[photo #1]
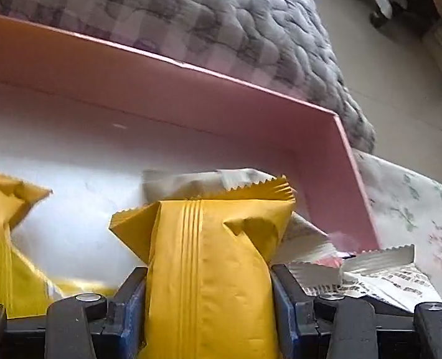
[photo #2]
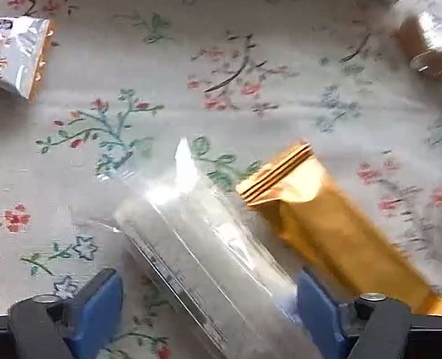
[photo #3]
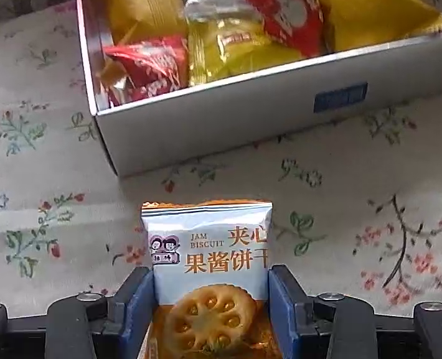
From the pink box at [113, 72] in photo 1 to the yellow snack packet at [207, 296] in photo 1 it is 15.5 cm.
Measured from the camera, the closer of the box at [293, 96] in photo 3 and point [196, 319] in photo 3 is point [196, 319] in photo 3.
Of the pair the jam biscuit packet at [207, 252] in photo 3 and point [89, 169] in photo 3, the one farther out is point [89, 169] in photo 3.
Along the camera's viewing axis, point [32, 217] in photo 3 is 22.7 cm out.
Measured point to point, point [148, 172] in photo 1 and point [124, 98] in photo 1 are 4.6 cm apart.
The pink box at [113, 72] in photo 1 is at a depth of 24.1 cm.
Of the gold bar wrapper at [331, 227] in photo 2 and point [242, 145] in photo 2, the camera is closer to the gold bar wrapper at [331, 227] in photo 2.
